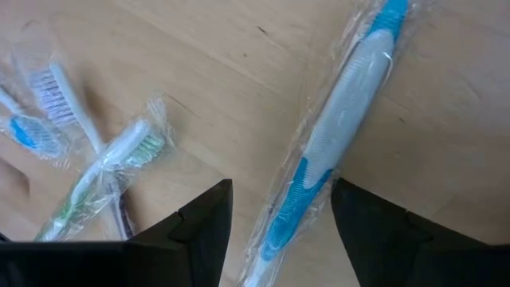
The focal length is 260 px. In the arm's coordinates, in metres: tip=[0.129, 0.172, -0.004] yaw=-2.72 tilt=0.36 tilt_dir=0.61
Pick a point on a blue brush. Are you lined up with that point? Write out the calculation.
Blue brush: pixel (335, 151)
Where the gripper would land: (283, 182)
Error right in the picture ≈ 0.019 m
Error up in the picture ≈ 0.019 m
Picture right, in the arm's axes = (cos(yaw), sin(yaw)) = (cos(-2.72), sin(-2.72)) = (-0.912, -0.409)
Picture up, in the arm's axes = (-sin(yaw), cos(yaw)) = (0.409, -0.912)
Move = error right × picture right + error up × picture up = 0.019 × (-0.912, -0.409) + 0.019 × (0.409, -0.912) = (-0.010, -0.025) m
Target = tip + move = (0.129, 0.172) + (-0.010, -0.025) = (0.119, 0.147) m
Distance to move = √((-0.010)² + (-0.025)²) = 0.027 m
Lined up (within 0.02 m)? 0.027 ≥ 0.02, so no
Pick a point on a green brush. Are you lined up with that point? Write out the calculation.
Green brush: pixel (99, 167)
Where the gripper would land: (283, 182)
Error right in the picture ≈ -0.099 m
Error up in the picture ≈ -0.006 m (measured in the arm's xy plane; from this camera angle, the point appears above the landing spot)
Picture right, in the arm's axes = (cos(yaw), sin(yaw)) = (cos(-2.72), sin(-2.72)) = (-0.912, -0.409)
Picture up, in the arm's axes = (-sin(yaw), cos(yaw)) = (0.409, -0.912)
Move = error right × picture right + error up × picture up = -0.099 × (-0.912, -0.409) + (-0.006) × (0.409, -0.912) = (0.088, 0.046) m
Target = tip + move = (0.129, 0.172) + (0.088, 0.046) = (0.217, 0.218) m
Distance to move = √(0.088² + 0.046²) = 0.099 m
Lined up (within 0.02 m)? 0.099 ≥ 0.02, so no
